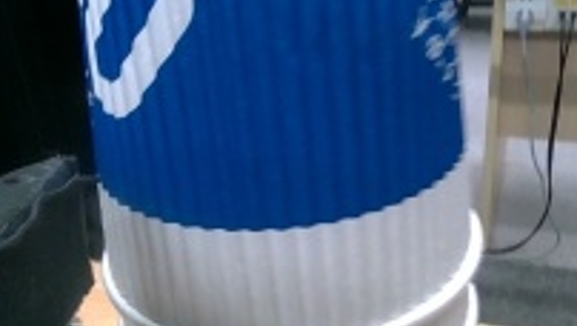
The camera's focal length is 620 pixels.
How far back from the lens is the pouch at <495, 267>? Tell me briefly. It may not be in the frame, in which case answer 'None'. None
Check whether the distance from the camera to the surface at <24, 70> is below 3.1 m. Yes.
Find the topmost cup. Give the pixel, then the depth in m. It may not be in the frame, in which case answer 'None'. <275, 70>, 0.089 m
Range to the surface at <204, 207>? Tell me briefly. That's 0.096 m.
